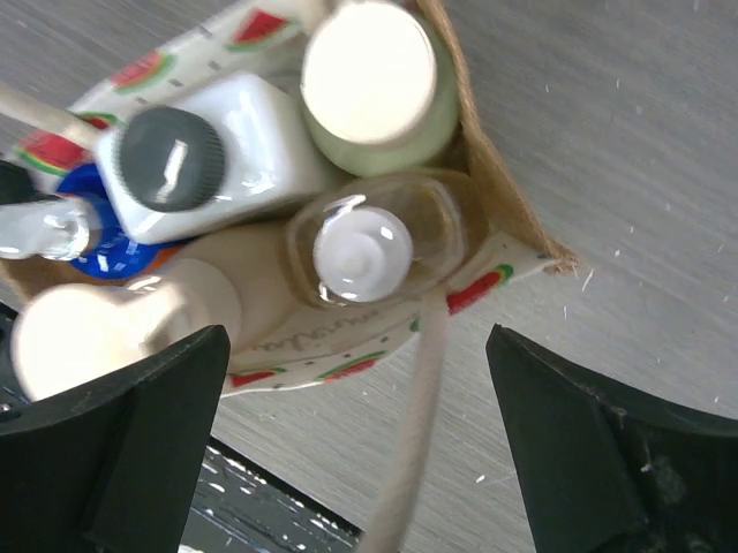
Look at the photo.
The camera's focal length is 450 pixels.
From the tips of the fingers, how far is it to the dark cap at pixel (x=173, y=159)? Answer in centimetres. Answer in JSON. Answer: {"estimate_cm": 8.4}
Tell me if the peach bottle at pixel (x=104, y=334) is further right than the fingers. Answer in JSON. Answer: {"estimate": false}
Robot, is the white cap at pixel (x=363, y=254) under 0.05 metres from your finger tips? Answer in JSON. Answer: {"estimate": true}
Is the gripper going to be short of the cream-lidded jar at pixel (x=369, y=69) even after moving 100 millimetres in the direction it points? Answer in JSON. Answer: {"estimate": false}
